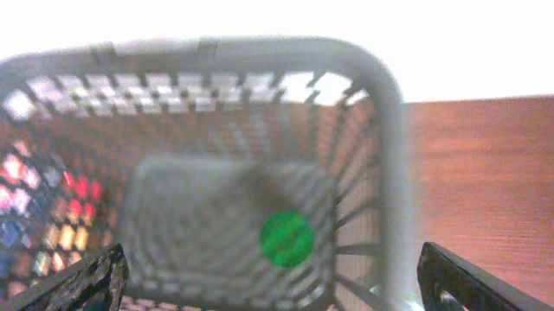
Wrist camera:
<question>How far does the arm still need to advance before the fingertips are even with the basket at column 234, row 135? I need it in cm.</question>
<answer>Still 30.4 centimeters.</answer>
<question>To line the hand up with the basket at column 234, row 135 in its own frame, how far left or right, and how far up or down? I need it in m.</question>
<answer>Go 0.060 meters left and 0.070 meters down.</answer>
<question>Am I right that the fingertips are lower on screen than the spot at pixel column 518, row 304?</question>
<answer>No.</answer>
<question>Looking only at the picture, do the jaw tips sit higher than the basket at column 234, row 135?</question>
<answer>No.</answer>
